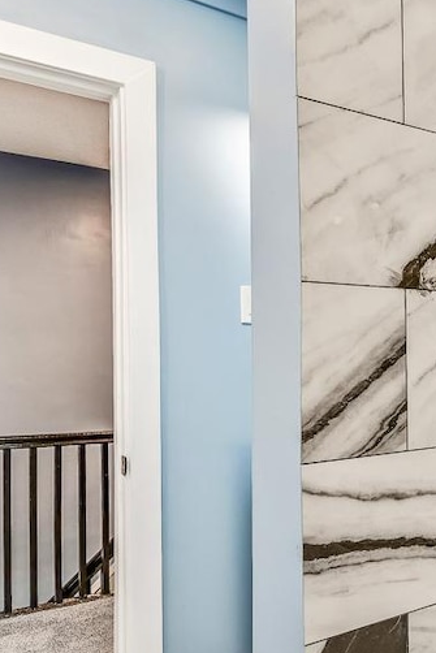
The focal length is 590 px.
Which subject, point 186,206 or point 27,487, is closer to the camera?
point 186,206

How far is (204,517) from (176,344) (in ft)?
2.03

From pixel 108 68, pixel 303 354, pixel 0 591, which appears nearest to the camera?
pixel 303 354

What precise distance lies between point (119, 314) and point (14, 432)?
2385 mm

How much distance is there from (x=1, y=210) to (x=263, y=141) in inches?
137

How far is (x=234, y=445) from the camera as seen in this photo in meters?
2.11

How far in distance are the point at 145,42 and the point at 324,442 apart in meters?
1.66

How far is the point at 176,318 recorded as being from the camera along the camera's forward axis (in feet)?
6.75

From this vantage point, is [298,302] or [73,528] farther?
[73,528]

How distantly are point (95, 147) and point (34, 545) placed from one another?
2324 millimetres

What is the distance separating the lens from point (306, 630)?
89 centimetres

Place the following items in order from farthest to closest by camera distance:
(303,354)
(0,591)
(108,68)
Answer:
(0,591) > (108,68) > (303,354)

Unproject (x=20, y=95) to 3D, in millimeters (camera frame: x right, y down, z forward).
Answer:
(-889, -1038, 2978)

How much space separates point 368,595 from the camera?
95 centimetres

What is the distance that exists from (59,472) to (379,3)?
2853 millimetres

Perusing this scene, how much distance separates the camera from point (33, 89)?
287 centimetres

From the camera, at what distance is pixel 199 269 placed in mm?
2109

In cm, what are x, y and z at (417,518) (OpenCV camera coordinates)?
(37, 35, 101)

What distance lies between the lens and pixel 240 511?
82.6 inches

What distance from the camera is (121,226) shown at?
2.02 meters

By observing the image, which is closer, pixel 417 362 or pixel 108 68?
pixel 417 362

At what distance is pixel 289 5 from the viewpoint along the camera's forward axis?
1.00m

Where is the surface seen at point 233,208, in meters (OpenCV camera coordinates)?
(0.07, -0.41, 2.18)
